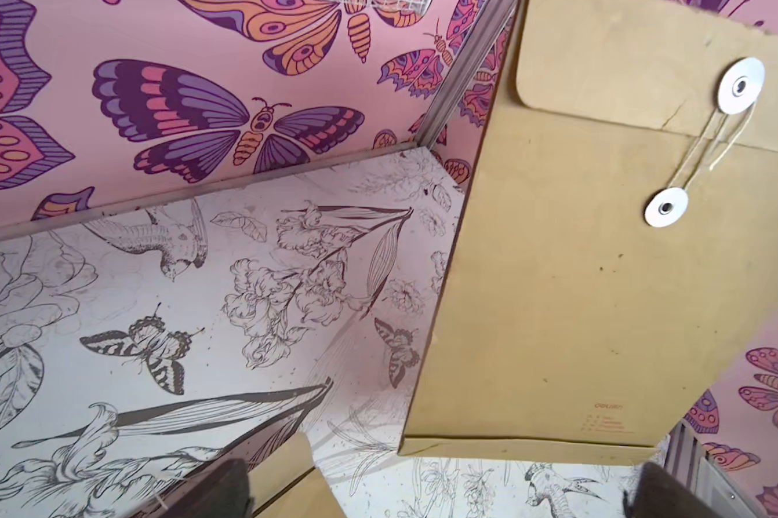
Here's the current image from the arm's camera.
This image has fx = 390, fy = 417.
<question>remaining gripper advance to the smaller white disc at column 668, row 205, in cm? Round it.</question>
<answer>15 centimetres.</answer>
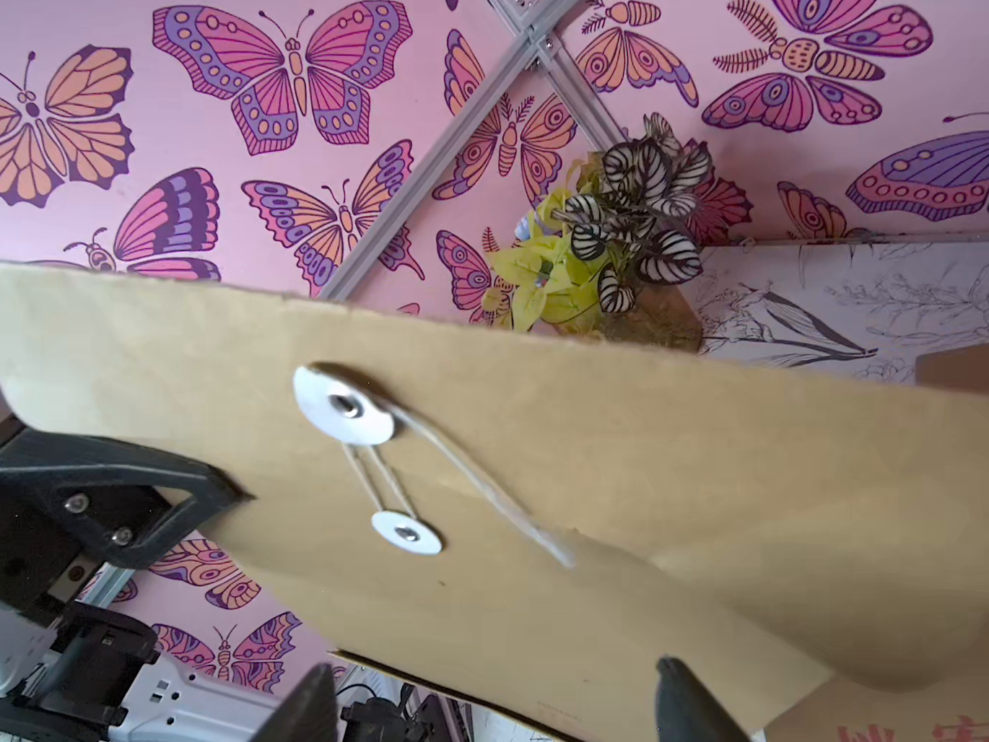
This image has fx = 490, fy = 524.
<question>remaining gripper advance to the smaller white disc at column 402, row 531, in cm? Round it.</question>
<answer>6 centimetres.</answer>
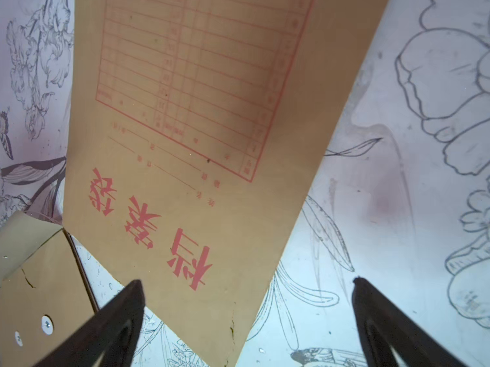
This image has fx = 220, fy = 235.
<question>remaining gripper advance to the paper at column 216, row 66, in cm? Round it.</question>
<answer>10 centimetres.</answer>
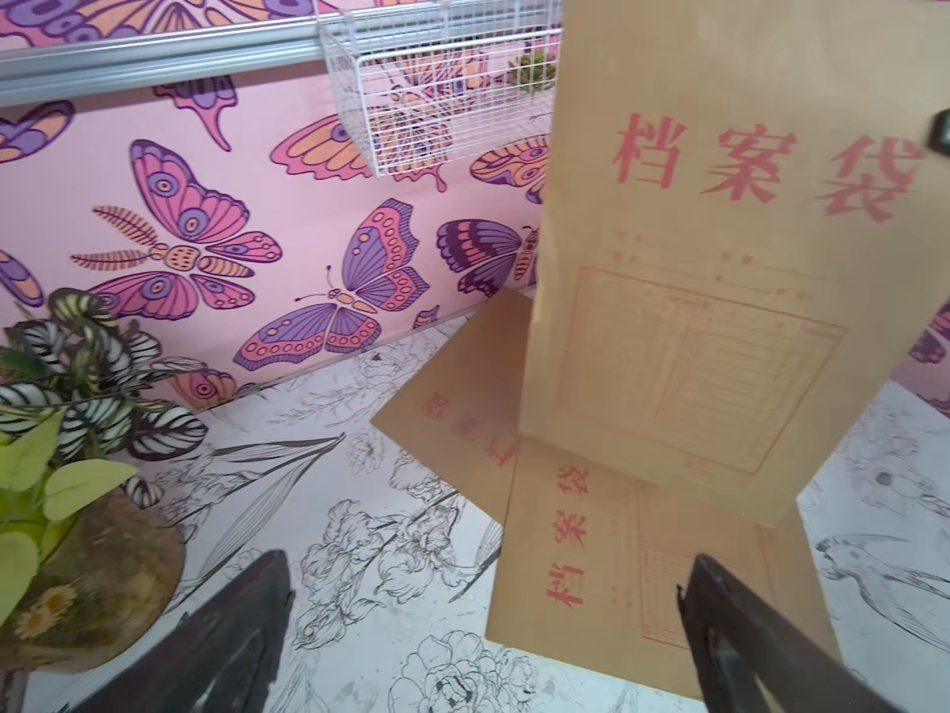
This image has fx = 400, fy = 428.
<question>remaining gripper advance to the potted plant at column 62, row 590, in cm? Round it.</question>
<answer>14 centimetres.</answer>
